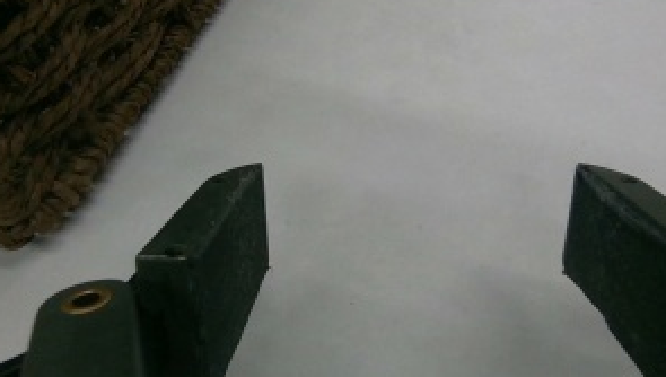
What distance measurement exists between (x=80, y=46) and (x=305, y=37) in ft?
0.243

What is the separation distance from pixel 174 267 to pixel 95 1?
3.12 inches

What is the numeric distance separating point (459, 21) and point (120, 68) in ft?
0.367

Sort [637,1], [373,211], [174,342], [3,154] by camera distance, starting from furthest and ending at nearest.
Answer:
1. [637,1]
2. [373,211]
3. [3,154]
4. [174,342]

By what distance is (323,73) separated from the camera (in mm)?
154

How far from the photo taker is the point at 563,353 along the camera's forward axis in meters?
0.103

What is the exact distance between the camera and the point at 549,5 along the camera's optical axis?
17.6cm

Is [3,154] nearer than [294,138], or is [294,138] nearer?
[3,154]

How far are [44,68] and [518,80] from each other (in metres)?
0.128

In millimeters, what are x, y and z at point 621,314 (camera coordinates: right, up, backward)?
(44, -19, -72)

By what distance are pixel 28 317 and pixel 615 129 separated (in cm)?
15.8

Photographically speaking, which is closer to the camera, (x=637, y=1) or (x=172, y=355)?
(x=172, y=355)

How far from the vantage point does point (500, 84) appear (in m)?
0.151

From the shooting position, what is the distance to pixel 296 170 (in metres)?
0.133

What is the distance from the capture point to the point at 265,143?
138 millimetres

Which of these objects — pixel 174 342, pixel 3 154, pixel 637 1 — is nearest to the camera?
pixel 174 342

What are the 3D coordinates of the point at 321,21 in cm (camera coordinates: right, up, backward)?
(-0.4, 5.9, -17.0)

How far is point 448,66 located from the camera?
156mm

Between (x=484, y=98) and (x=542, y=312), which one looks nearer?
(x=542, y=312)

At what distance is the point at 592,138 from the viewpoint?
13.7cm

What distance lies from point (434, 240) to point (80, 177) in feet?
0.274

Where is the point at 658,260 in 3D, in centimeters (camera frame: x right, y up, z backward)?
(4.4, -1.0, -6.3)

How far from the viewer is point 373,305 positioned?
11.0 centimetres
